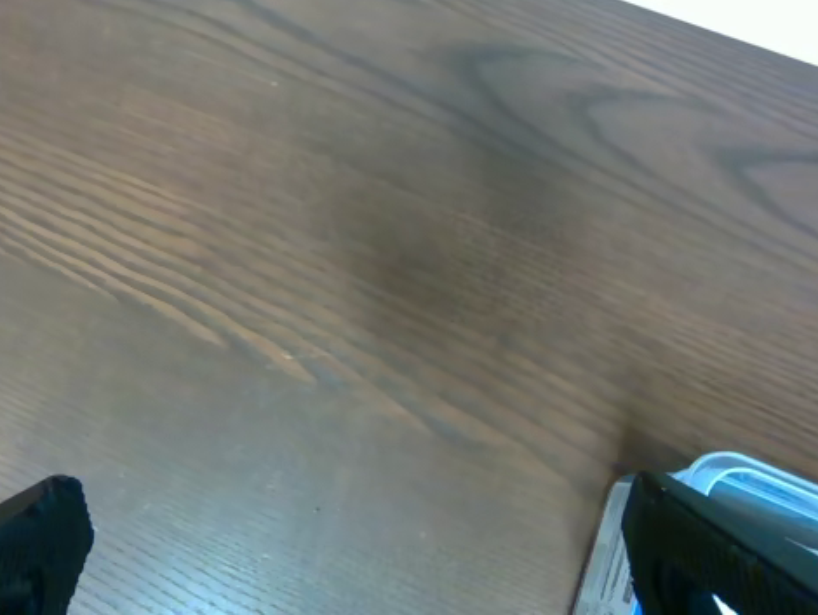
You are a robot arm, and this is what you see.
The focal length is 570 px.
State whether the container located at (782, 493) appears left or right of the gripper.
Right

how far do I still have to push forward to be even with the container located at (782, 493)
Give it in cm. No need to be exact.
Approx. 17 centimeters

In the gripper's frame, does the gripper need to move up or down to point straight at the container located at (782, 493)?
Down

